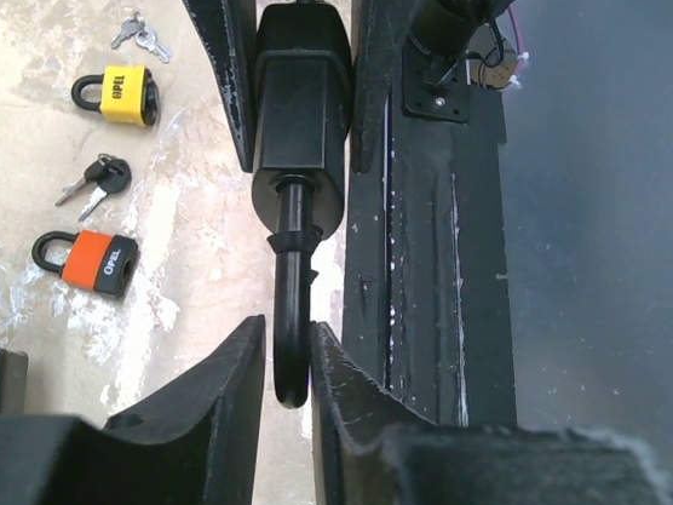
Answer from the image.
width of the orange padlock: 43 mm
the black shackle or the orange padlock in front: the black shackle
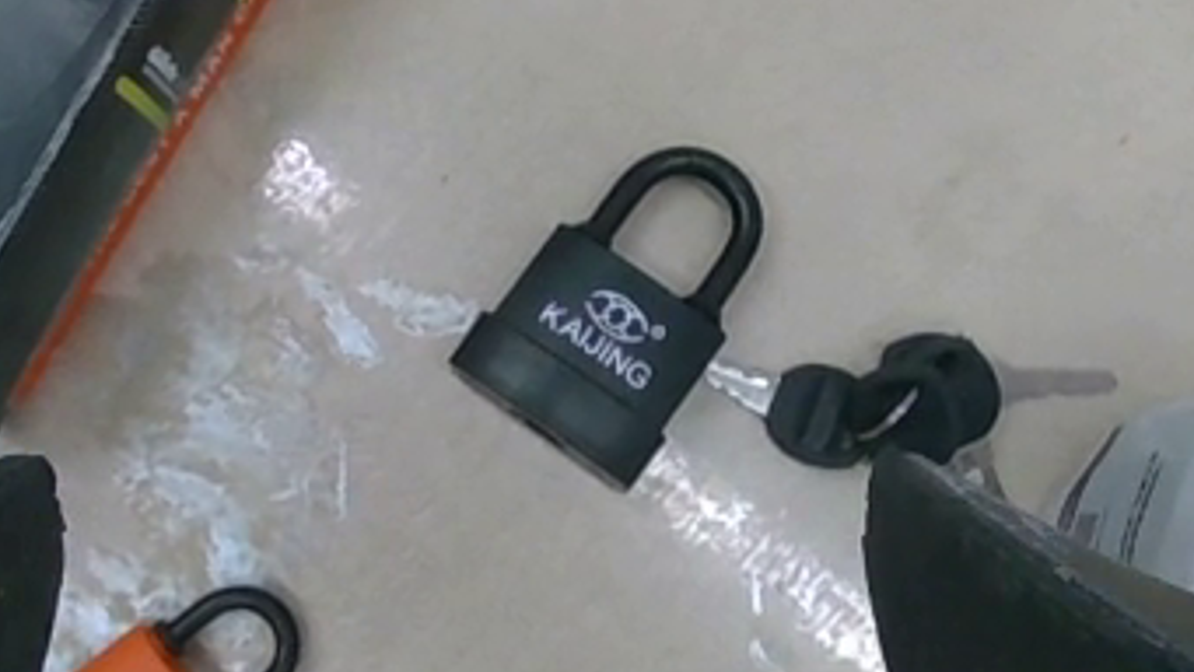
width of the black padlock: 52 mm
